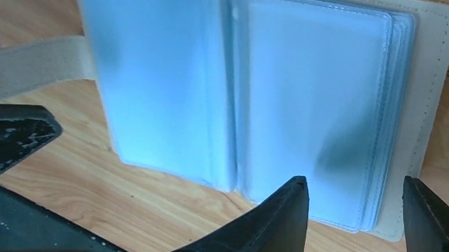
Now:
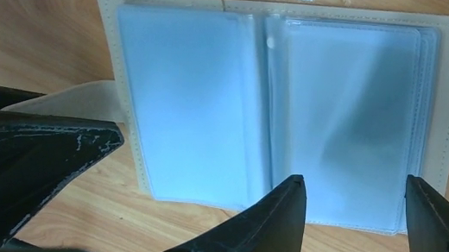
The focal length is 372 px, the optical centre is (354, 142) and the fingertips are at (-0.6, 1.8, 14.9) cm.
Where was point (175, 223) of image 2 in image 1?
[181, 204]
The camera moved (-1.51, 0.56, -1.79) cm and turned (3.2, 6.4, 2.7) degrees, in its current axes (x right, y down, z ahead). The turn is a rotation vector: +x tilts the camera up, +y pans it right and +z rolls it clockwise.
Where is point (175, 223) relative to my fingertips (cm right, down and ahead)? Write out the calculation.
Match in image 1: (181, 204)
Lens distortion: small
Without the rotation = (181, 204) rotated by (-3.2, -6.4, -2.7) degrees = (129, 240)
Disparity in x = 129 − 175 = -46 px
Pixels from centre = 129 − 354 = -225 px
Depth = (focal length × move right − pixels from centre × move ahead) / disparity = (372 × (-1.51) − (-225) × (-1.79)) / (-46) = (-561.72 − 402.75) / (-46) = -964.47 / (-46) = 21.0 cm
Right of the camera = (x − centre x) × depth / focal length = (175 − 354) × 21.0 / 372 = -10.1 cm
Down from the camera = (y − centre y) × depth / focal length = (223 − 142) × 21.0 / 372 = 4.6 cm
From the fingertips = (right, down, depth) − fingertips = (-10.1, 4.6, 21.0) − (-0.6, 1.8, 14.9) = (-9.5, 2.8, 6.1) cm
If I closed now, would that point be between the fingertips? no
